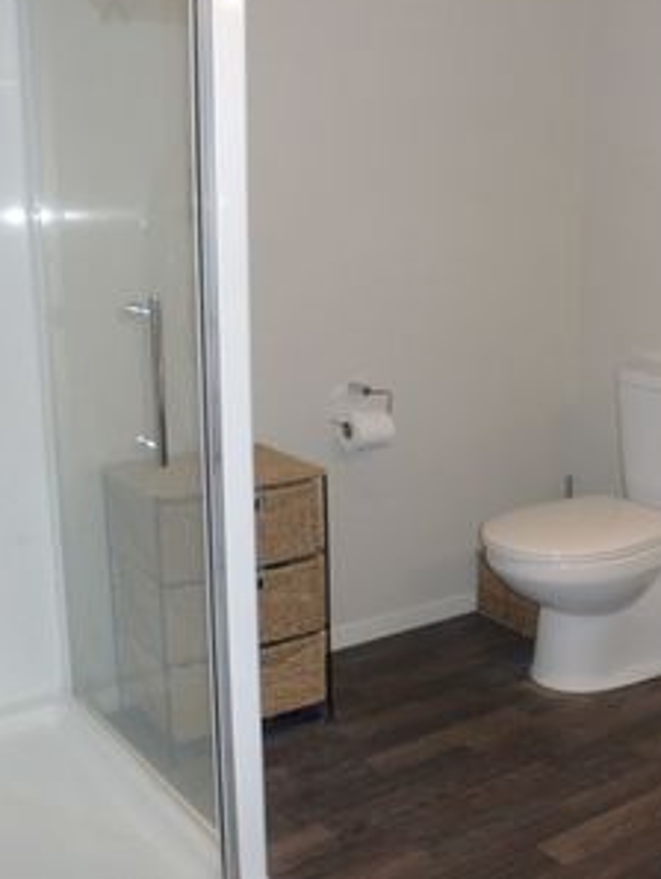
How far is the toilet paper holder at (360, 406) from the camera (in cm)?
253.4
